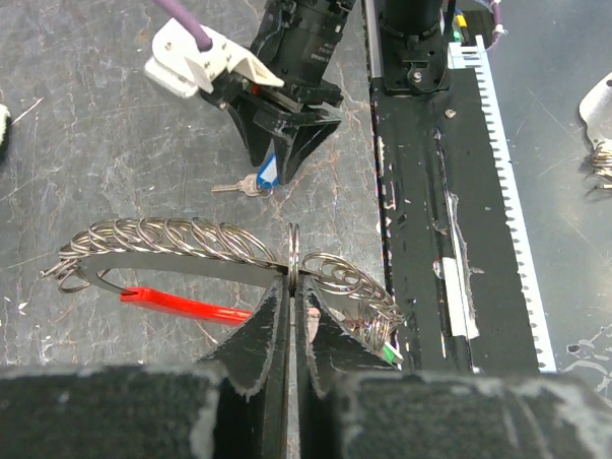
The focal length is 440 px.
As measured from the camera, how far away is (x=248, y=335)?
9.4 centimetres

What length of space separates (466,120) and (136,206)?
0.344 metres

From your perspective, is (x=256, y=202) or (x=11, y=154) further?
(x=11, y=154)

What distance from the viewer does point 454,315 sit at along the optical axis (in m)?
0.377

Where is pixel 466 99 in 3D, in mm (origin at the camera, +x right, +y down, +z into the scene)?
(168, -137, 462)

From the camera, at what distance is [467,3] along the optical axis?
20.58 inches

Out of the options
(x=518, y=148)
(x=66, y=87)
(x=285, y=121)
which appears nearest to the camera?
(x=285, y=121)

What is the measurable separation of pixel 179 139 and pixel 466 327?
1.093 ft

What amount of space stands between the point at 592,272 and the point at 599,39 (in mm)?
282

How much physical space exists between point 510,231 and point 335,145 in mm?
185

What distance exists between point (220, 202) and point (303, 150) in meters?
0.103

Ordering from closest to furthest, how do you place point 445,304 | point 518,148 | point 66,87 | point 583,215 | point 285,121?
1. point 285,121
2. point 445,304
3. point 583,215
4. point 518,148
5. point 66,87

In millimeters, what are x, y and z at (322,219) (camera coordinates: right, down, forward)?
(15, -9, 417)

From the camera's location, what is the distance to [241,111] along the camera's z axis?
13.92 inches

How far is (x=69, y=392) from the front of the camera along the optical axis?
0.107ft

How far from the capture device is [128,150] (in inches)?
17.92

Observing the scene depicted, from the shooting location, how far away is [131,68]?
50.1cm

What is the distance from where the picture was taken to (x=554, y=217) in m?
0.408

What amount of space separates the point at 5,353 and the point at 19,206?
146 millimetres

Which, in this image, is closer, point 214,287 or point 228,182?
point 214,287

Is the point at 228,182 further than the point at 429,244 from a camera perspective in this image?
Yes

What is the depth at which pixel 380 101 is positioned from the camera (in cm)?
47.0

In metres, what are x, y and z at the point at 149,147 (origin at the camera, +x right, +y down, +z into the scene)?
(-0.164, -0.086, 0.456)
